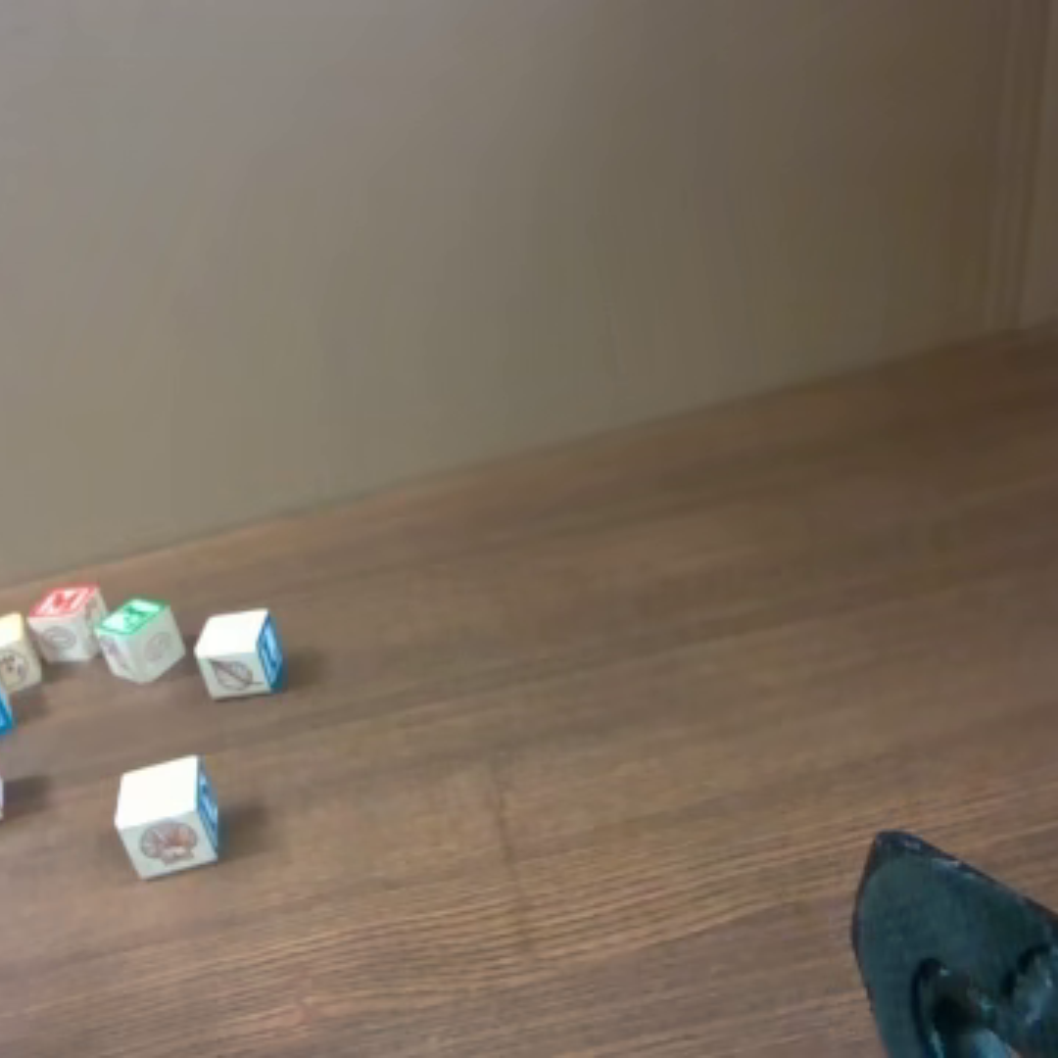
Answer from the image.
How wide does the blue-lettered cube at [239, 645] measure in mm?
Approximately 38 millimetres
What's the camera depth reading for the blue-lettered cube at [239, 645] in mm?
Approximately 444 millimetres
